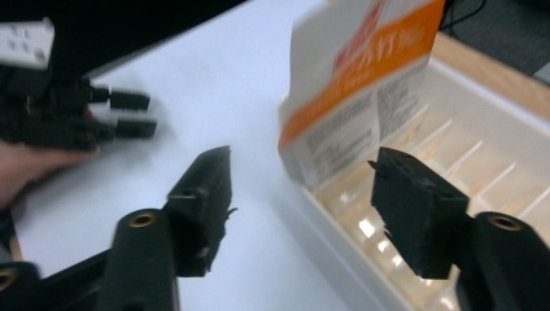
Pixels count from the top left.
the packet at 363,83 camera range: 17.9 centimeters
the surface at 300,82 depth from viewpoint: 15.2 centimeters
range to the surface at 232,127: 33.3 centimeters
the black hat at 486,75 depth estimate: no black hat in this image
